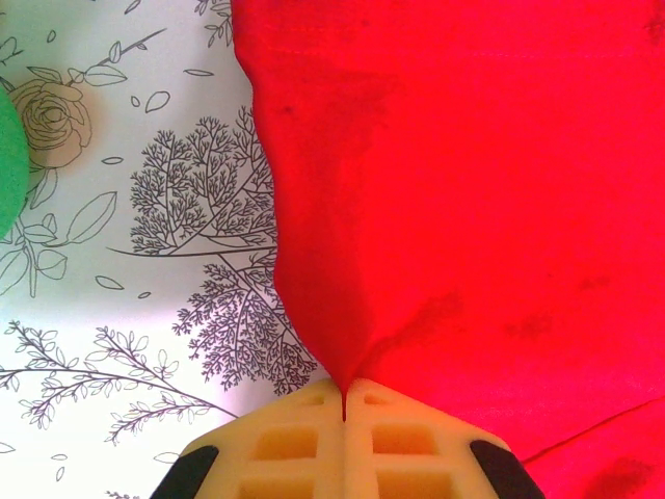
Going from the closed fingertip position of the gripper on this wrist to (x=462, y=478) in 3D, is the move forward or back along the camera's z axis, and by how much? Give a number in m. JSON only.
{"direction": "back", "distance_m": 0.038}

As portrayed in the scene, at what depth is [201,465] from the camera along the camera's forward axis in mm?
59

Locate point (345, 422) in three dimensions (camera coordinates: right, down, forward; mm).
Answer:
(2, 30, 71)

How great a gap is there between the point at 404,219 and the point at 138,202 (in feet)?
0.268

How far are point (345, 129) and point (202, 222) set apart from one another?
0.052 m

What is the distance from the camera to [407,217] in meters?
0.124

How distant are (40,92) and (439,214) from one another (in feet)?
0.411

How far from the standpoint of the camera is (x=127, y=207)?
0.123 meters

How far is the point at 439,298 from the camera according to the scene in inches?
4.99

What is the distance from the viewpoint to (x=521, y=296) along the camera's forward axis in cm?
12.9

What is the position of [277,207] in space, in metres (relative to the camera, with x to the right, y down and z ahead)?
(-0.018, -0.013, 0.123)

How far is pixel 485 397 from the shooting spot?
5.07 inches

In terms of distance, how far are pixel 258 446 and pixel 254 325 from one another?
62 millimetres

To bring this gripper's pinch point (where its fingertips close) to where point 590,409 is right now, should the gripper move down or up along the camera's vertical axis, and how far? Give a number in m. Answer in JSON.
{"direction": "down", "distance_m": 0.018}

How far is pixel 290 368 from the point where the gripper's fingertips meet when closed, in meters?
0.040

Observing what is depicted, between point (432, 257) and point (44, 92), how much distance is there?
127mm

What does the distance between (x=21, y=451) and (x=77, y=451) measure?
17mm

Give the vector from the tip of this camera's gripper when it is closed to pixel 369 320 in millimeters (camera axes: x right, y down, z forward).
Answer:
(8, -13, 30)

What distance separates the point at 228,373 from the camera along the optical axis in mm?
129

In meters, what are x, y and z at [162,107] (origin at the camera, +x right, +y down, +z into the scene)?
(-0.052, -0.043, 0.121)

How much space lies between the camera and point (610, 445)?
13.2cm

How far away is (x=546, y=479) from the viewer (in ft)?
0.431
